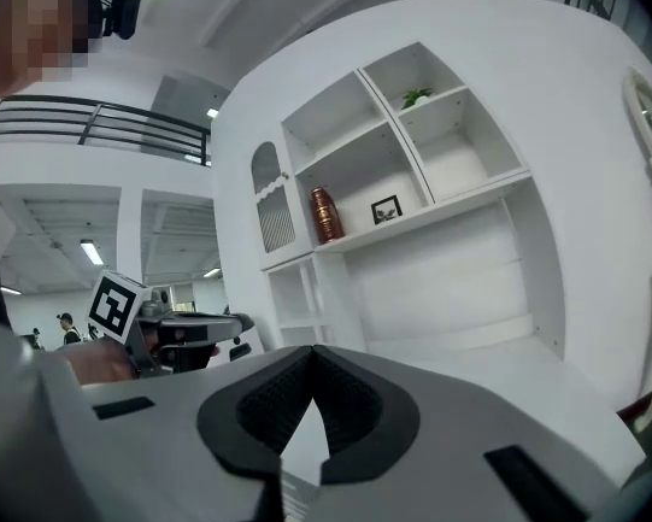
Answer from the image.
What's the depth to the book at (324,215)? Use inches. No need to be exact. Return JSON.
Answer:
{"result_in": 26}
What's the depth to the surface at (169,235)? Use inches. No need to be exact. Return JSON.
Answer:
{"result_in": 91}
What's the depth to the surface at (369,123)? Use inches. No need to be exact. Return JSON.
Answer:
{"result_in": 29}
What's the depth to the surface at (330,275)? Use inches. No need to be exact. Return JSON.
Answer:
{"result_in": 27}
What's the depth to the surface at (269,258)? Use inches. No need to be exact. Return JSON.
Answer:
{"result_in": 29}
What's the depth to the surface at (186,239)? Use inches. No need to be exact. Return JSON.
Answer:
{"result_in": 105}
